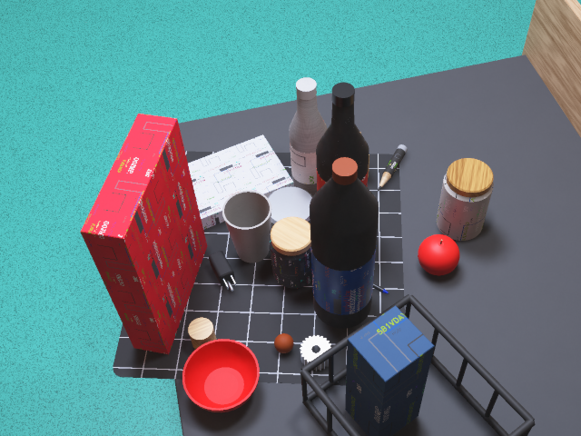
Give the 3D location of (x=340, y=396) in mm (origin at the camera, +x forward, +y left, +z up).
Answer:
(1020, -70, -248)

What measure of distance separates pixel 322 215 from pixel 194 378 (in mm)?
313

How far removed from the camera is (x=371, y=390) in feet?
2.844

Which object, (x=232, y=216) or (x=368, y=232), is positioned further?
(x=232, y=216)

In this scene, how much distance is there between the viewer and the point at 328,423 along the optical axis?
3.134ft

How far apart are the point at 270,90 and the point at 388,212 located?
127.6 centimetres

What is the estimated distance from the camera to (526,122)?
1322 millimetres

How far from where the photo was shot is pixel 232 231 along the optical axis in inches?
43.00

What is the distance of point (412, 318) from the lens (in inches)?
42.90

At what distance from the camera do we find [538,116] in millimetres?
1329

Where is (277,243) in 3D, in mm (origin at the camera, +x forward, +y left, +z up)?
(1057, 19, -37)

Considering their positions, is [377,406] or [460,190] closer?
[377,406]

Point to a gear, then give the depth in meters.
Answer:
(313,348), 1.049 meters

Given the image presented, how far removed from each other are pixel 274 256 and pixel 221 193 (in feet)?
0.620

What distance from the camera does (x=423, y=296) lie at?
1.111 meters

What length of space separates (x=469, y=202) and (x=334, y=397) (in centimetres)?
34.8

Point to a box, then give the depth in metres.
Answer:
(387,373), 0.817 metres

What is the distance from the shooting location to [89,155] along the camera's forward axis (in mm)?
2259

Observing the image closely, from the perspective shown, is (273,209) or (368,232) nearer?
(368,232)
